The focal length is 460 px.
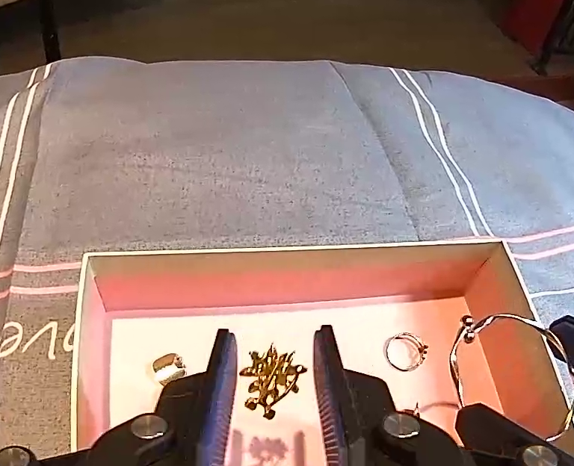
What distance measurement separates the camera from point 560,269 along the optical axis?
0.275 m

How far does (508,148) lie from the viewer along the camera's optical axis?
0.344 m

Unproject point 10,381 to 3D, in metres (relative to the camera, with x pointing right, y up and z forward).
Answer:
(-0.132, -0.072, 0.183)

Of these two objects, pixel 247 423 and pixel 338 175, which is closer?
pixel 247 423

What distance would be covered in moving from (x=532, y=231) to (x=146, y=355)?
263 millimetres

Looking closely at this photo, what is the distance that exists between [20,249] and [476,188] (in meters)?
0.302

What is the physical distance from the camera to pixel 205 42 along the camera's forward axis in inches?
52.93

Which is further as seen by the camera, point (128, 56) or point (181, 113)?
point (128, 56)

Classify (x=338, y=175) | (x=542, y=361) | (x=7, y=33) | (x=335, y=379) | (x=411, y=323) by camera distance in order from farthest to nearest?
(x=7, y=33) → (x=338, y=175) → (x=411, y=323) → (x=542, y=361) → (x=335, y=379)

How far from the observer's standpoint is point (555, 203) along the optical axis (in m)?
0.310

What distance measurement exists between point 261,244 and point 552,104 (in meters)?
0.363

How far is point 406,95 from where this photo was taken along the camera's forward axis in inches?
14.29

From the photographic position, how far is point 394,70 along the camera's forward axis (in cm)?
39.1

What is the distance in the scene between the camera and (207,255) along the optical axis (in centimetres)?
18.4

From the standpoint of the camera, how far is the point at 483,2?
2072 mm

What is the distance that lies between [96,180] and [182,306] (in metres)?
0.107

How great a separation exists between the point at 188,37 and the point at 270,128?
3.983 feet

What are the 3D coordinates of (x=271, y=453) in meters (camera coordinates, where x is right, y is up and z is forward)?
(-0.006, -0.096, 0.184)

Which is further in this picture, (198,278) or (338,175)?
(338,175)

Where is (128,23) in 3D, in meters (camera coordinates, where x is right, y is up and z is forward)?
(-0.533, 0.706, 1.367)

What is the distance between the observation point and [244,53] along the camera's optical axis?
1.335 metres

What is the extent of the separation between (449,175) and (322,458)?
214 millimetres

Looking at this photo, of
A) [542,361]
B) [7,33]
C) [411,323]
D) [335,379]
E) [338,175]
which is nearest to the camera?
[335,379]
